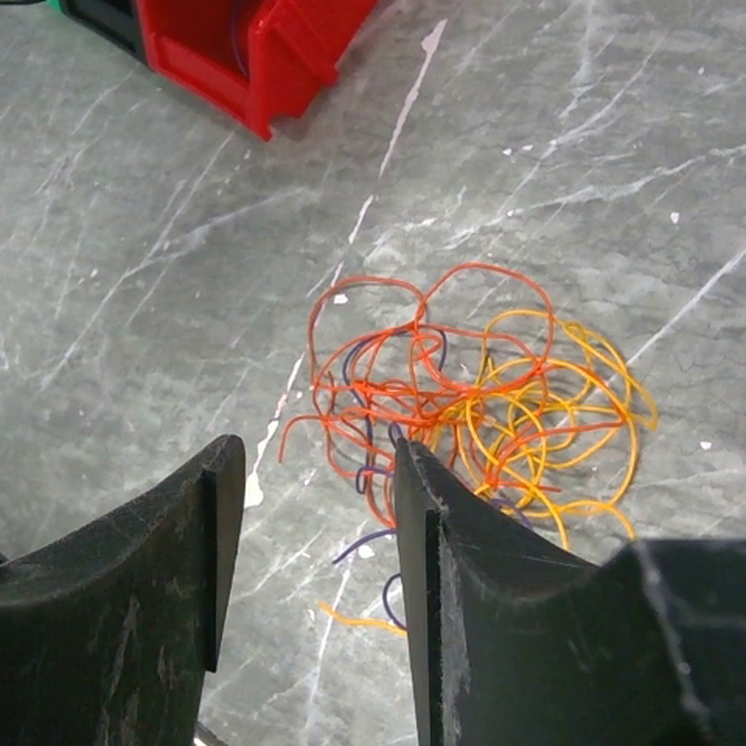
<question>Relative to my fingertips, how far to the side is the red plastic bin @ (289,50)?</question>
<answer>Should be 2.7 cm left.</answer>
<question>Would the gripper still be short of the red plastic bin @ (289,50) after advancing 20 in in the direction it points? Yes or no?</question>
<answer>no</answer>
